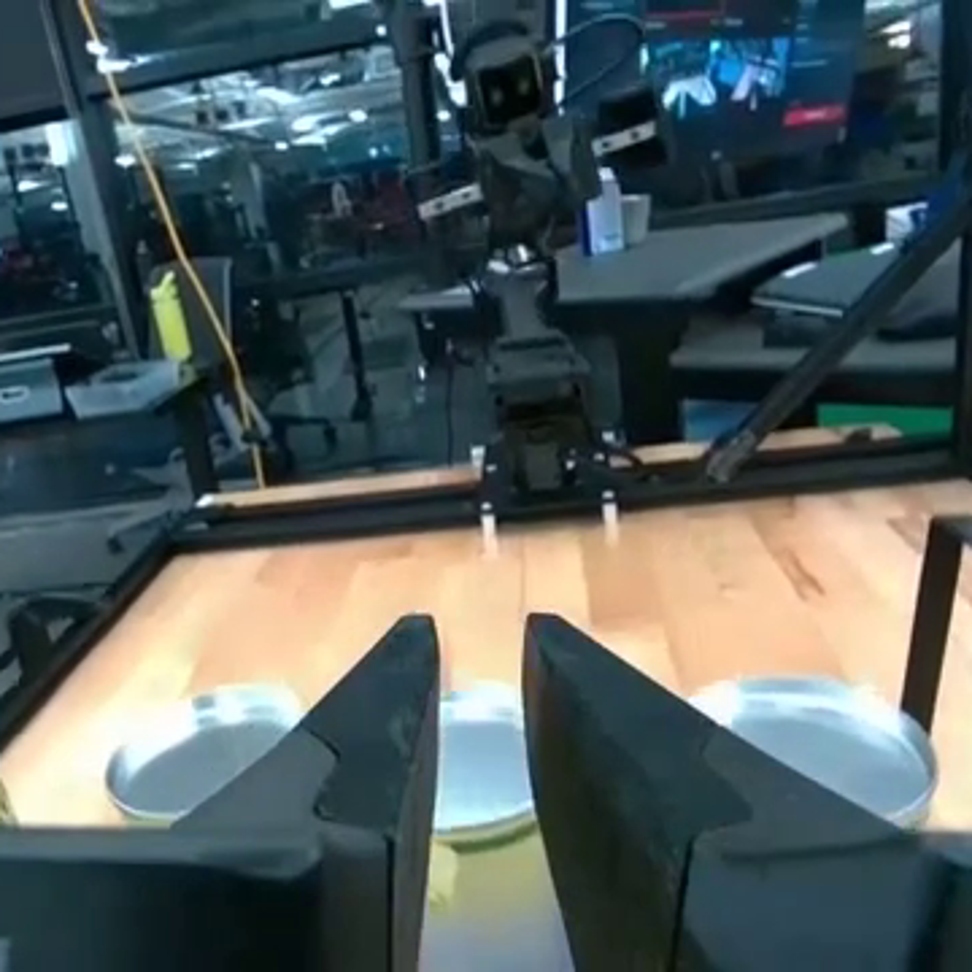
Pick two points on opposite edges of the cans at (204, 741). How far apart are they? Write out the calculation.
True span ≈ 6.3 cm
Edges: (120, 807), (274, 687)
Apparent span = √((274 - 120)² + (807 - 687)²) = 195 px
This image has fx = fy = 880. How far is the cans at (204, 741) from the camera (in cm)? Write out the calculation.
Distance = focal length × true span / apparent span = 880 × 6.3 / 195 = 28.4 cm
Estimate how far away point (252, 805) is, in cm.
6.1
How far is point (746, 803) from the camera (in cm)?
6.2
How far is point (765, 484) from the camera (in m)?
0.758
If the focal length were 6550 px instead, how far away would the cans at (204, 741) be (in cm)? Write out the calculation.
Distance = focal length × true span / apparent span = 6550 × 6.3 / 195 = 211.6 cm
